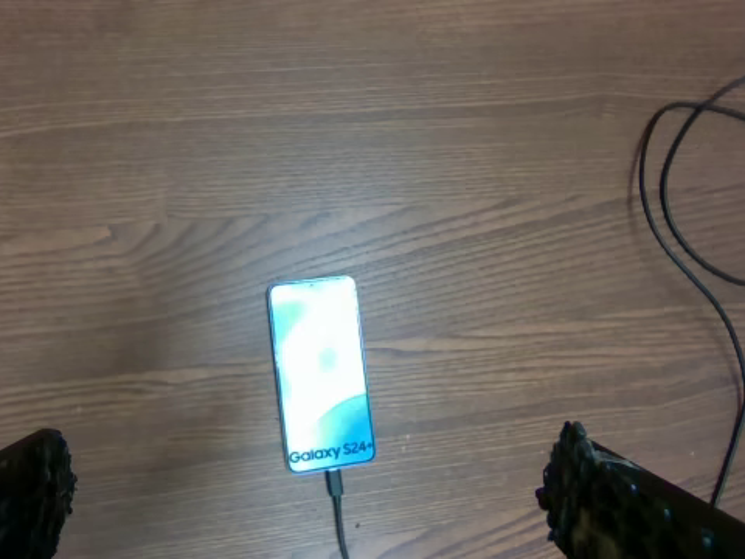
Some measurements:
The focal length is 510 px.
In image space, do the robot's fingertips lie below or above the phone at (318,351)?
Below.
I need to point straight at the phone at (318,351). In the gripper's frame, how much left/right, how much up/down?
Right: 0.1 cm / down: 17.0 cm.
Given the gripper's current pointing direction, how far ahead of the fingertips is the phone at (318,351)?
Approximately 28.6 cm.
